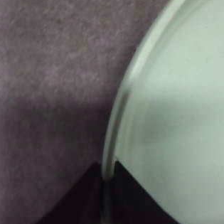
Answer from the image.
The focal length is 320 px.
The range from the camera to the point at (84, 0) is 6.3 inches.
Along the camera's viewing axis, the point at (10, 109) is 6.1 inches out.
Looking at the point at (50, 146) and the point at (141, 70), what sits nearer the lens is the point at (141, 70).
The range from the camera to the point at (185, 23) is 5.5 inches.
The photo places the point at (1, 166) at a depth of 6.2 inches.
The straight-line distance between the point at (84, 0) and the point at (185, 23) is 2.1 inches.
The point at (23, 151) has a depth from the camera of 6.3 inches.
